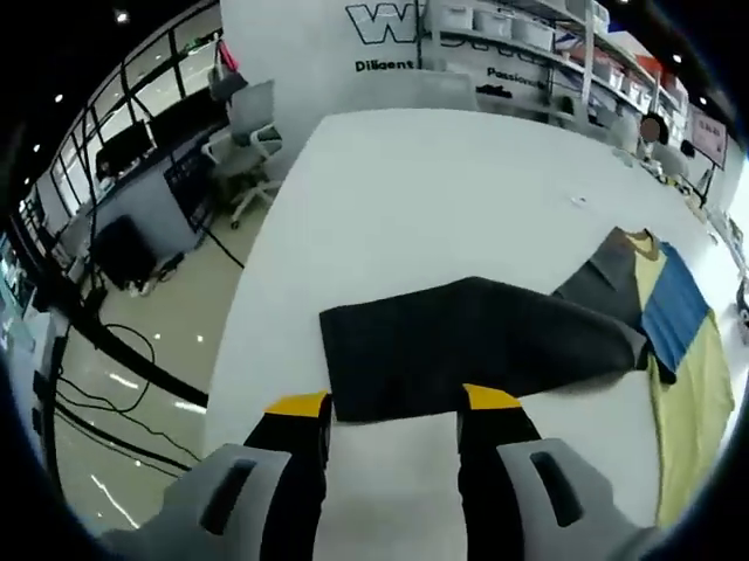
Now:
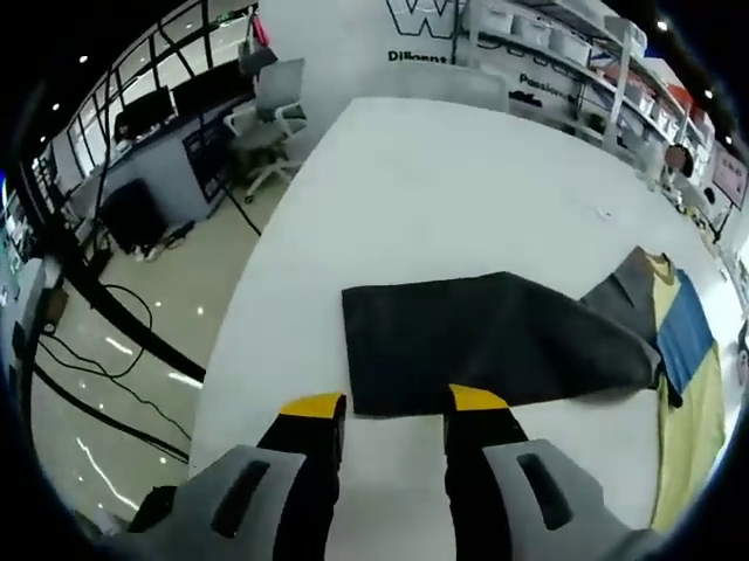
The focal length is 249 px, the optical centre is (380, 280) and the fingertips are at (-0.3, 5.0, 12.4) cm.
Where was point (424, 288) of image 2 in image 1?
[396, 301]
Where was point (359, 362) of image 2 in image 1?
[339, 377]
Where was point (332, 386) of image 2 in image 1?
[317, 389]
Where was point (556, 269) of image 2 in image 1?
[530, 264]
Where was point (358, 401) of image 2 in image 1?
[342, 408]
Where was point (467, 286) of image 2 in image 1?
[437, 295]
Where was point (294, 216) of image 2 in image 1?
[274, 242]
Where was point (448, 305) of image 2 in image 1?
[420, 315]
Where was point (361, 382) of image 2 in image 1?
[342, 394]
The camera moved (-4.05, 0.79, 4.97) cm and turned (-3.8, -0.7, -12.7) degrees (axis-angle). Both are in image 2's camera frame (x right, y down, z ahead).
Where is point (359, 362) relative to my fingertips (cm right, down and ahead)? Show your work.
In image 1: (339, 377)
Lens distortion: too large to triangulate
Estimated depth ≈ 14.5 cm
Right of the camera ≈ -1.3 cm
Down from the camera ≈ 5.0 cm
From the fingertips = (right, down, depth) - fingertips = (-1.3, 5.0, 14.5) - (-0.3, 5.0, 12.4) = (-1.0, 0.0, 2.1) cm
If I closed now, would that point be between the fingertips? no
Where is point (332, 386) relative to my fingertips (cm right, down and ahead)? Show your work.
In image 1: (317, 389)
Lens distortion: too large to triangulate
Estimated depth ≈ 13.5 cm
Right of the camera ≈ -2.8 cm
Down from the camera ≈ 6.2 cm
From the fingertips = (right, down, depth) - fingertips = (-2.8, 6.2, 13.5) - (-0.3, 5.0, 12.4) = (-2.5, 1.2, 1.1) cm
If I closed now, would that point be between the fingertips? maybe
